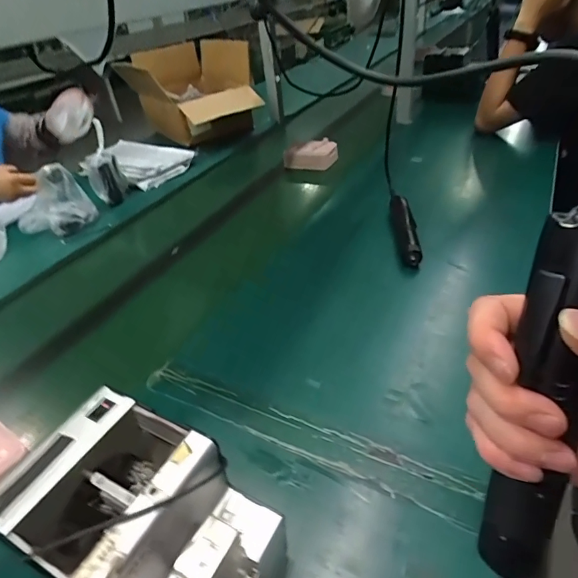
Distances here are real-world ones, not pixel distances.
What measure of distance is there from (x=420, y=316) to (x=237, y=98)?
0.90m

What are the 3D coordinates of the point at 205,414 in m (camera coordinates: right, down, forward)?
(-0.101, 0.152, 0.532)

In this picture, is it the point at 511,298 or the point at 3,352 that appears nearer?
the point at 511,298

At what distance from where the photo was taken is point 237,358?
753 mm

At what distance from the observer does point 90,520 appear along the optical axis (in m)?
0.37

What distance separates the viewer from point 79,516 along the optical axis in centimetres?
36.9

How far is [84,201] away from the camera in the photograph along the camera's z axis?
1024 millimetres

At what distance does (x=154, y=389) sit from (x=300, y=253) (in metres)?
0.40

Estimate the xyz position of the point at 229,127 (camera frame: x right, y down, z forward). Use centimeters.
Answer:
(-18.5, -50.6, 137.8)

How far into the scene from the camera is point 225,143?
1453mm

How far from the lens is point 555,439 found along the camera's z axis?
0.20 meters

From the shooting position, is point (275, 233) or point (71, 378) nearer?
point (71, 378)

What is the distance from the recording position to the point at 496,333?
0.21 meters

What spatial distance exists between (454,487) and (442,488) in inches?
0.51

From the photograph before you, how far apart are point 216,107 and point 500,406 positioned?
1.23 meters

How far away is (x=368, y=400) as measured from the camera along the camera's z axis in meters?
0.54

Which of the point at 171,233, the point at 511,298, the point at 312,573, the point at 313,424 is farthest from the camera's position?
the point at 171,233

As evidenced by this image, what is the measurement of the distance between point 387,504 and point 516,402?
281 mm

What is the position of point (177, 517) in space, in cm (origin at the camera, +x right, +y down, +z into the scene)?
(-8.9, 18.4, 35.4)

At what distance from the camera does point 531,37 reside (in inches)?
43.48

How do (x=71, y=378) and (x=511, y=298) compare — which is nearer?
(x=511, y=298)

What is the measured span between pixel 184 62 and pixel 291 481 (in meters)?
1.56

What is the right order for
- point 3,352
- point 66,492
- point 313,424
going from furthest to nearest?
point 3,352 > point 313,424 > point 66,492
